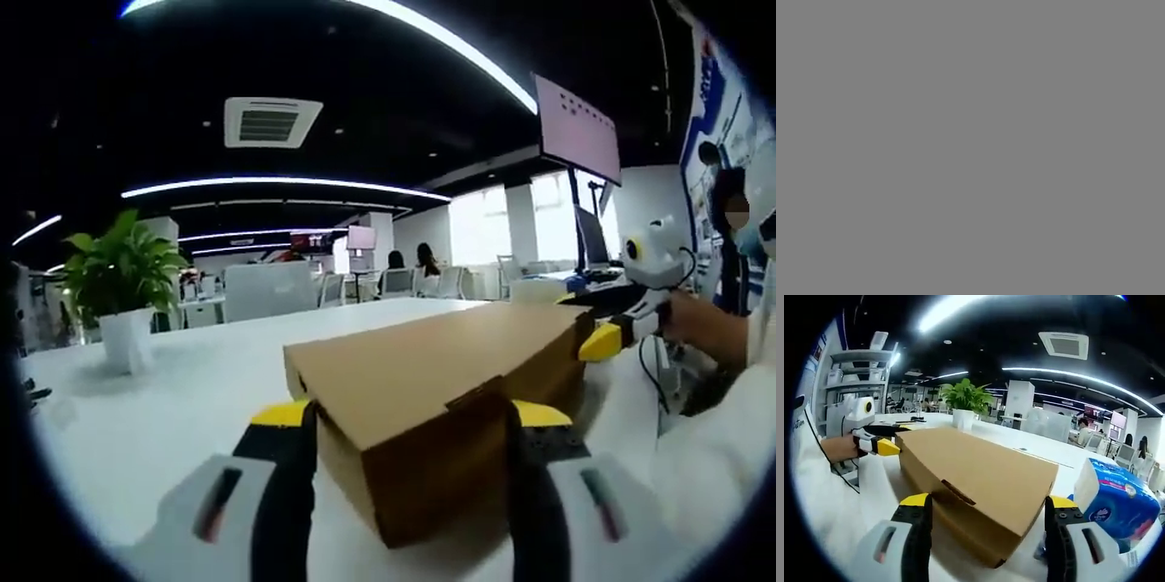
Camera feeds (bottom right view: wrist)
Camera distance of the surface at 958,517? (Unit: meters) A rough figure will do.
0.10 m.

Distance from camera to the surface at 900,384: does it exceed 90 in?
Yes.

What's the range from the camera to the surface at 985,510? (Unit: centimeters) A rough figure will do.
8 cm.

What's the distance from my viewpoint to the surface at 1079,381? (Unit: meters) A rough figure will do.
3.16 m.

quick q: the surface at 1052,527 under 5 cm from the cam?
No.

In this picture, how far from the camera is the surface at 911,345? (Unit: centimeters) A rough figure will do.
227 cm.

